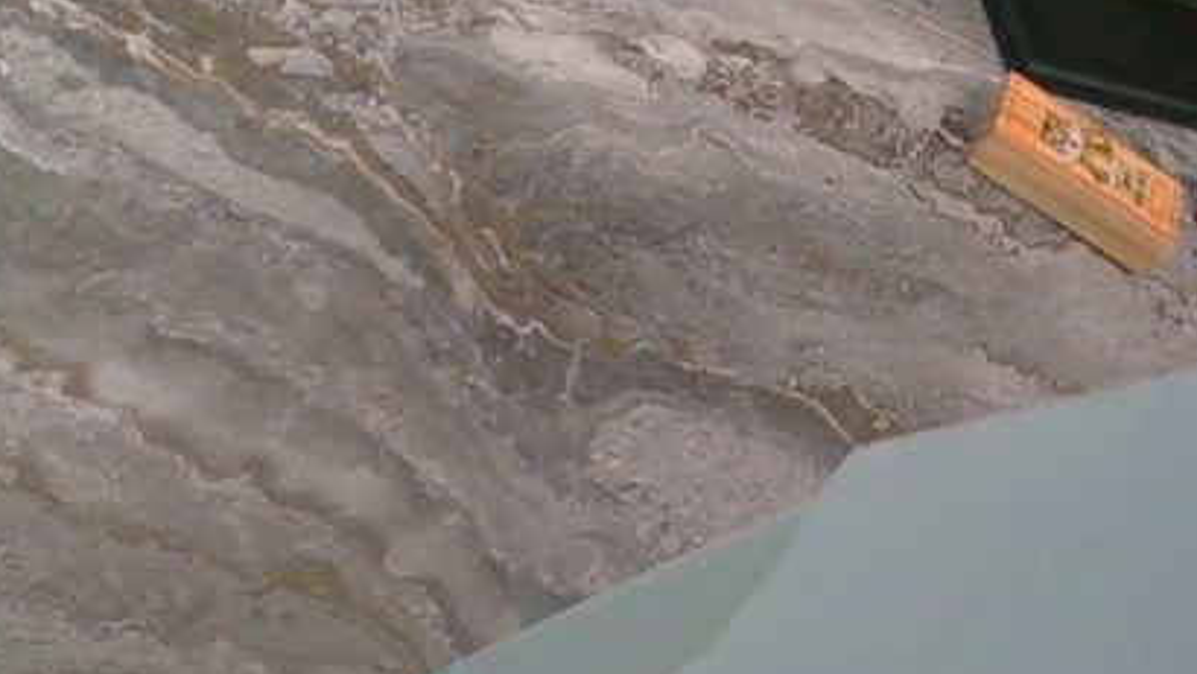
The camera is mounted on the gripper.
**Any orange block in view? Write 1 for yes and 0 for no.**
1

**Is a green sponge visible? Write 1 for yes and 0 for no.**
0

